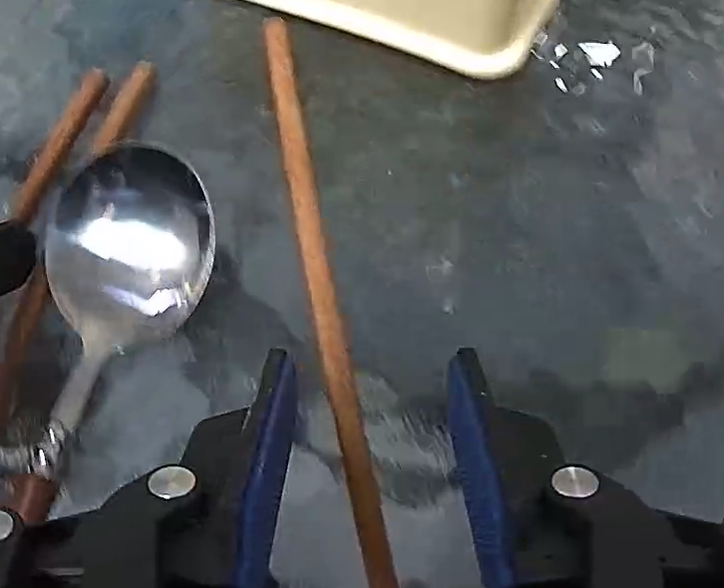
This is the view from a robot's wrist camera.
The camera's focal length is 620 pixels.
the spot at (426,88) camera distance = 17.8 centimetres.
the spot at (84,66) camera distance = 19.1 centimetres.
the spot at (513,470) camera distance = 8.4 centimetres.
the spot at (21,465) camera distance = 12.9 centimetres.
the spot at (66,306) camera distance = 13.7 centimetres.
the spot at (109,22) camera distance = 20.2 centimetres.
